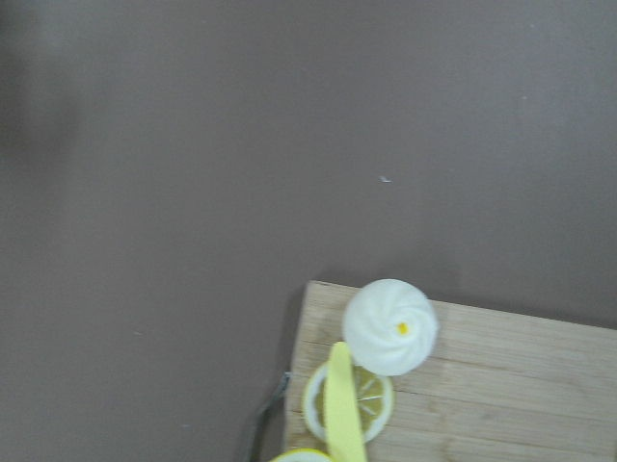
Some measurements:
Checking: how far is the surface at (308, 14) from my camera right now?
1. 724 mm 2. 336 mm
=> 2
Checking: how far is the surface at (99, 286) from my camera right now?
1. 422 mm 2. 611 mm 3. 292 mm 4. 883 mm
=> 3
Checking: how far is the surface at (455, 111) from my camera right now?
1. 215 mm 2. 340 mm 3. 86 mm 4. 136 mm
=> 2
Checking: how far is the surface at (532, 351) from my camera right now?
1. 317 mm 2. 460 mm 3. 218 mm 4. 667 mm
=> 1
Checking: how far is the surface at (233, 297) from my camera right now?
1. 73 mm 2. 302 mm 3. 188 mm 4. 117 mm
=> 2
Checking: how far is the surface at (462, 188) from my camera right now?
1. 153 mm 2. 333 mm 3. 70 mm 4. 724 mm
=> 2
